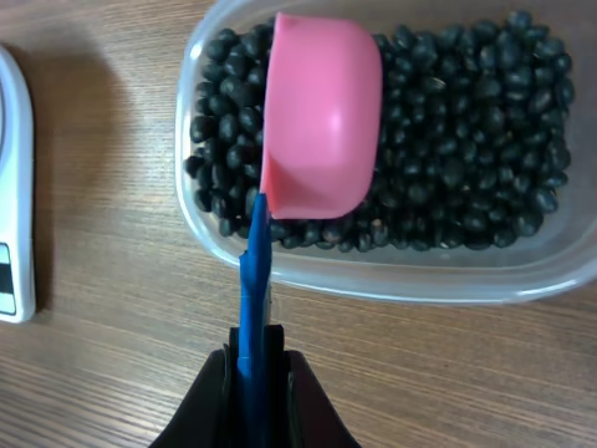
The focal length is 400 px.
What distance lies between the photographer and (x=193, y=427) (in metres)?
0.059

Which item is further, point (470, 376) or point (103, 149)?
point (103, 149)

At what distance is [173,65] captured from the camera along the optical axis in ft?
0.816

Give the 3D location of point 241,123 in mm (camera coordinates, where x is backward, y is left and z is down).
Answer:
(-155, 22, -39)

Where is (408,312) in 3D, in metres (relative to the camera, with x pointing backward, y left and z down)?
(-0.211, -0.055, 0.045)

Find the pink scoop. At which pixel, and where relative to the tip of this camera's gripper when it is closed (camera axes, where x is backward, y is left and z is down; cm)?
[320, 118], offset (-3.3, -1.6, -6.8)

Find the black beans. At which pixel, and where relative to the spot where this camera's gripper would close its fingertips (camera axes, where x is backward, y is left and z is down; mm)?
(463, 148), offset (-79, -77, -66)

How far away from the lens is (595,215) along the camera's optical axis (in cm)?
13.1

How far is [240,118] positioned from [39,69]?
9.07 inches

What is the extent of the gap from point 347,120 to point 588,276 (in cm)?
8.5

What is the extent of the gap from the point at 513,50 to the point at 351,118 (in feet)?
0.254

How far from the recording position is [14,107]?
0.264m

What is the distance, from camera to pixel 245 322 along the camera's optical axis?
3.23 inches

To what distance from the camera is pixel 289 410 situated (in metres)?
0.071

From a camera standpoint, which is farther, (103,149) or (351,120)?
(103,149)

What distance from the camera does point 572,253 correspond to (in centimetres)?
13.0

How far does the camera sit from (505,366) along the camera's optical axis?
0.650 ft

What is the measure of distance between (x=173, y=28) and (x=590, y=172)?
0.759ft

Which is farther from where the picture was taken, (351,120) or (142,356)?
(142,356)
